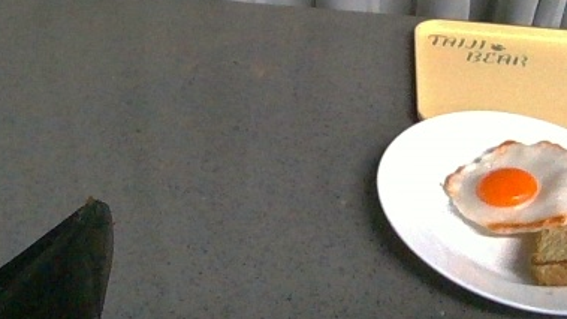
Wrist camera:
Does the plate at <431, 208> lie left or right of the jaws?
right
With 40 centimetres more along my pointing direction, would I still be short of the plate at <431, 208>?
no
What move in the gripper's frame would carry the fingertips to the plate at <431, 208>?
right: 9.3 centimetres, down: 22.1 centimetres, forward: 26.1 centimetres
